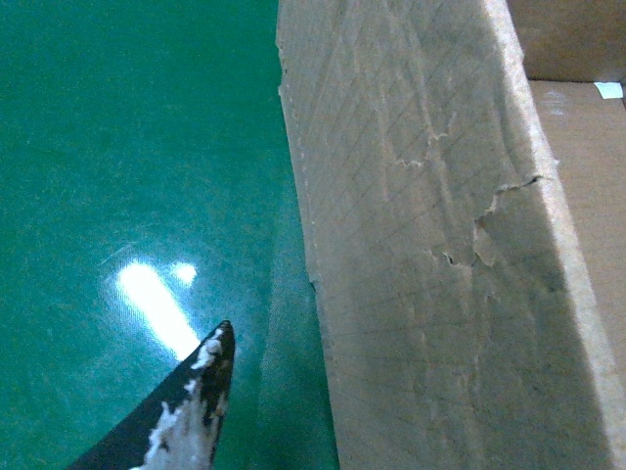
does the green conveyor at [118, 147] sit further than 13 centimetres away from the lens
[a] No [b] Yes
b
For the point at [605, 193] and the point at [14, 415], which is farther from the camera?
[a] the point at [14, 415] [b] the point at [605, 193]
b
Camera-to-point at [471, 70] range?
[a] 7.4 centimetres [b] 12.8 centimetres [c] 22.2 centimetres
a
